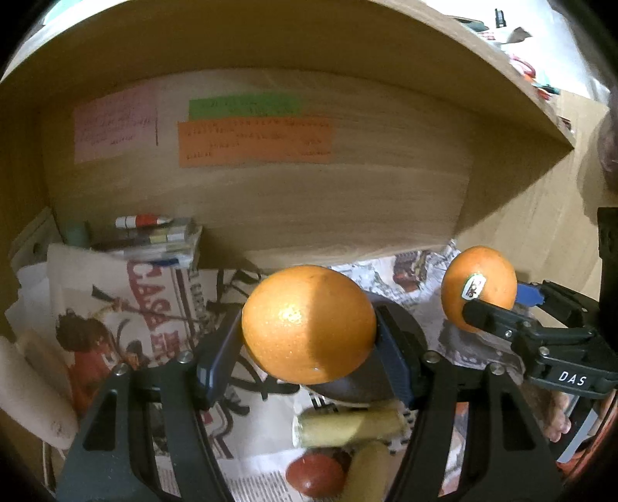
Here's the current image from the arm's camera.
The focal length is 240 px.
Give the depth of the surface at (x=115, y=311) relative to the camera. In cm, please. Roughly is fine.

19 centimetres

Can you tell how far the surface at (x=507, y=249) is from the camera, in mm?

326 millimetres

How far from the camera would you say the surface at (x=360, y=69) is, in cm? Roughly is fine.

22 centimetres

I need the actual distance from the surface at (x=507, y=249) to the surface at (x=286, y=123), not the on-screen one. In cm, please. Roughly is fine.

43 centimetres

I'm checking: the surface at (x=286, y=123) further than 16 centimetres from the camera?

Yes

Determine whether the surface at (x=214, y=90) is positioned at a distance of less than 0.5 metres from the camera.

Yes

